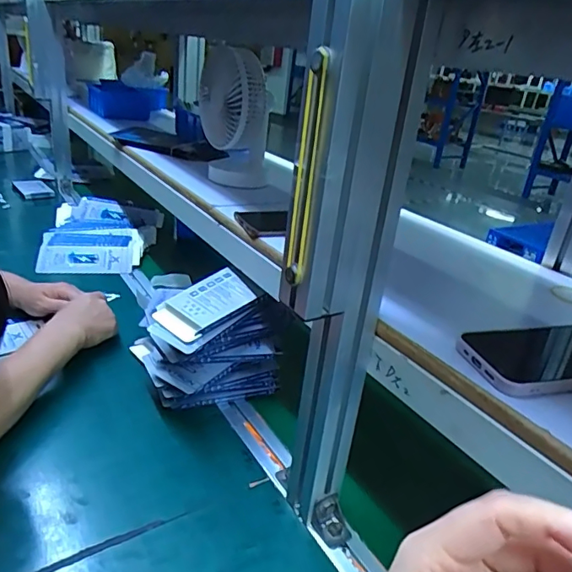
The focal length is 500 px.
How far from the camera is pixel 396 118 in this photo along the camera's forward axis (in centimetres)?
35.6

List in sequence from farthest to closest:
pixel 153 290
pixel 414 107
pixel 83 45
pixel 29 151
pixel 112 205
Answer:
1. pixel 83 45
2. pixel 29 151
3. pixel 112 205
4. pixel 153 290
5. pixel 414 107

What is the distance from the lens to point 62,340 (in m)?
0.66

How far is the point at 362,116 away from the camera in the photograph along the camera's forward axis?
13.28 inches

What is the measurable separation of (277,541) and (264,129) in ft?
1.88

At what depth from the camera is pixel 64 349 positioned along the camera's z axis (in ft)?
2.10

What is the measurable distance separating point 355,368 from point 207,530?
22.4 cm

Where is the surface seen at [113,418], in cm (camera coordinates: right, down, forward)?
(-21.6, 16.6, 62.5)

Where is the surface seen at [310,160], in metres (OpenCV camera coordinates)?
(0.017, -0.088, 0.353)

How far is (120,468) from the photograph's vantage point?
0.56m

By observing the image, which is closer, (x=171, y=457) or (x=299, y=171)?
(x=299, y=171)

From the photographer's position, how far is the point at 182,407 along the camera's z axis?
2.125ft

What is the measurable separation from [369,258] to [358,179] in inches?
2.88

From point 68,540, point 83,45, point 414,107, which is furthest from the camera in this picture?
point 83,45

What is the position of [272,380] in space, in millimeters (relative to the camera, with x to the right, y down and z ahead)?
(-19, 131, 689)

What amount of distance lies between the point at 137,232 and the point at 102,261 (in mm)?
109

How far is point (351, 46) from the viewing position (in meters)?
0.31

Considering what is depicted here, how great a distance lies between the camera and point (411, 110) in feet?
1.16

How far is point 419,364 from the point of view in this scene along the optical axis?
0.40m

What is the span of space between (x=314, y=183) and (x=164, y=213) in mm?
857

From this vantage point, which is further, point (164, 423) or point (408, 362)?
point (164, 423)

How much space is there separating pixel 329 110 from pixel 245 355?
385 mm

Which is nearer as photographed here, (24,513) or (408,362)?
(408,362)
